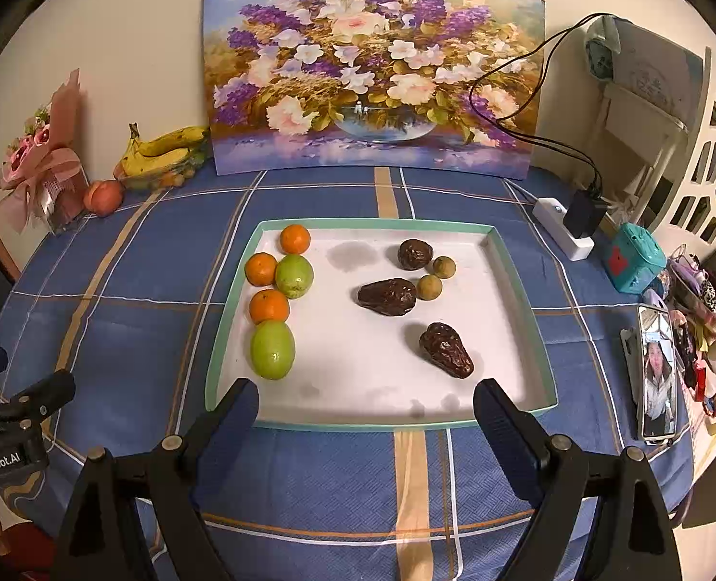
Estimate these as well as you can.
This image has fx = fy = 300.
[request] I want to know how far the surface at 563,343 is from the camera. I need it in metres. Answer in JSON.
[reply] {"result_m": 0.268}
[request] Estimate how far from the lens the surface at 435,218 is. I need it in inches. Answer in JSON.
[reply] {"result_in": 15.0}
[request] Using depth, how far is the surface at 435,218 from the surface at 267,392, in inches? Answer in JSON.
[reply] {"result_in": 11.7}
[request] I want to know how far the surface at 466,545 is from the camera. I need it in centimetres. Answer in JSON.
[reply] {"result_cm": 15.2}
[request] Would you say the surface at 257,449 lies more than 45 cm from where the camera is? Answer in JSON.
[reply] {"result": false}
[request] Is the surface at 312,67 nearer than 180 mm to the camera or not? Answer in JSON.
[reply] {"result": false}
